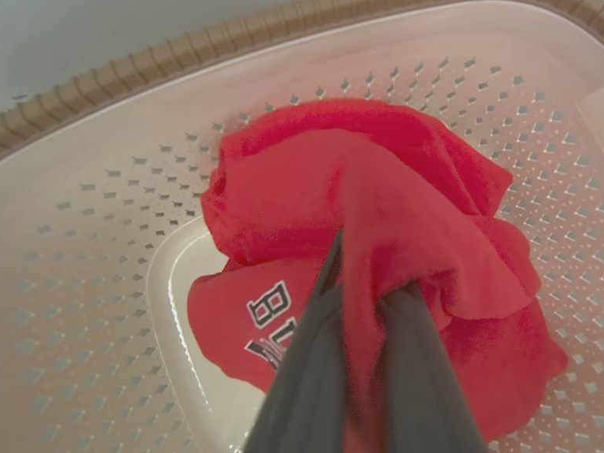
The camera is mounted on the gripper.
(1) i need the depth for the basket at (268,22)
Solution: 13.5 centimeters
(2) Which would the camera see as farther away: the spot at pixel (48,339) or the spot at pixel (122,273)?
Solution: The spot at pixel (122,273)
(3) How far into the scene is the spot at pixel (505,61), counting from the camera?
Solution: 16.7 centimeters
